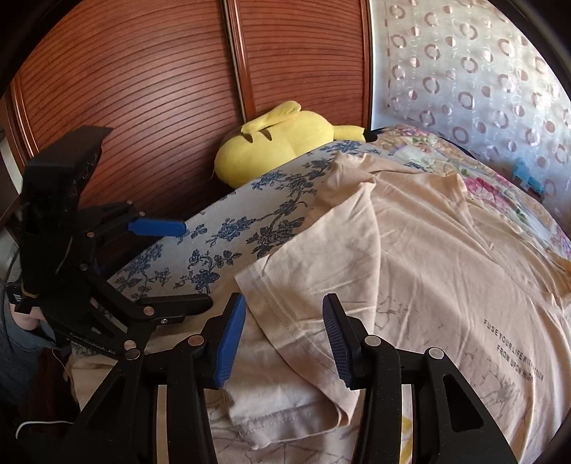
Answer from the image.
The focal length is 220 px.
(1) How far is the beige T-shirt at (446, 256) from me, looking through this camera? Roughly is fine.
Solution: 6 in
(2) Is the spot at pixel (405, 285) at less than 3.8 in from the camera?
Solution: Nope
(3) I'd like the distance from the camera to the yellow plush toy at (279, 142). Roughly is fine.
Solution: 22 in
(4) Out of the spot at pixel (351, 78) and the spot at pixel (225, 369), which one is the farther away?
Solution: The spot at pixel (351, 78)
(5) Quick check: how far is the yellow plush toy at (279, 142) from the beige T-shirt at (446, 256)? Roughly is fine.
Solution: 20 in
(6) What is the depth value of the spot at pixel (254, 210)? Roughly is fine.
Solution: 8 in
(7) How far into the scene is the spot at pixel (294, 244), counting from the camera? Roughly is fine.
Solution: 6 in
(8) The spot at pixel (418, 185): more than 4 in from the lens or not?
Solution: Yep
